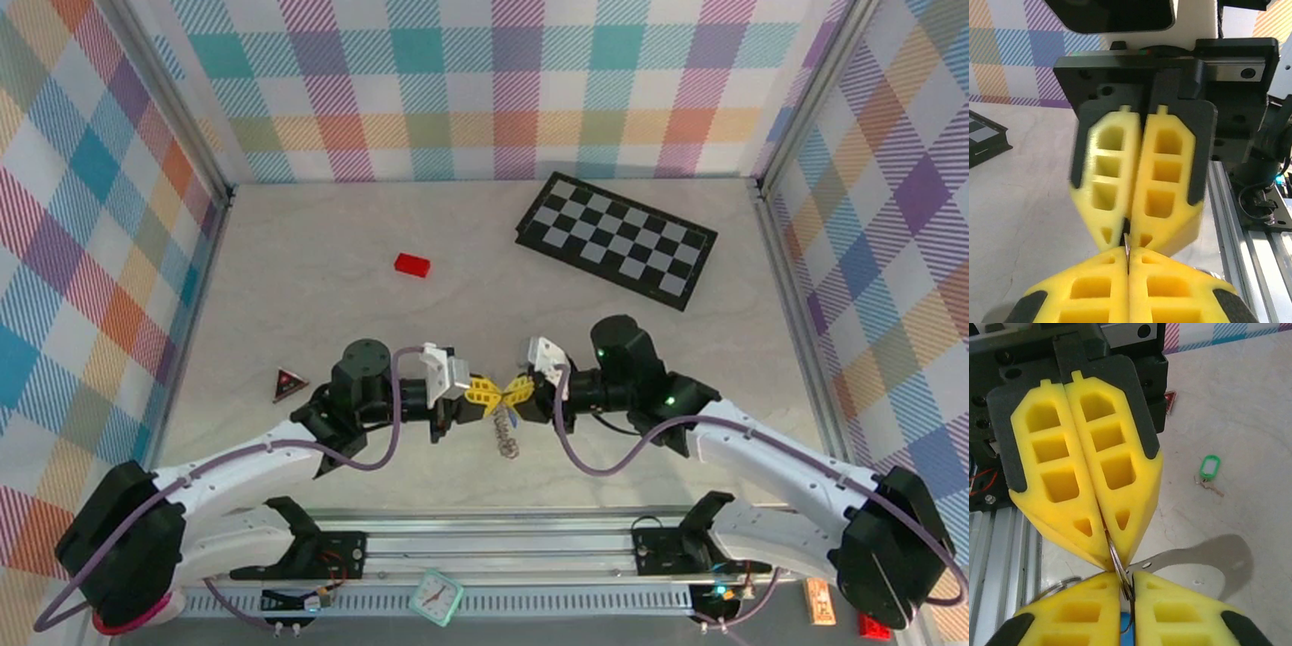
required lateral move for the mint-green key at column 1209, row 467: Right
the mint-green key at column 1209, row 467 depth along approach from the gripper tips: 26.9 centimetres
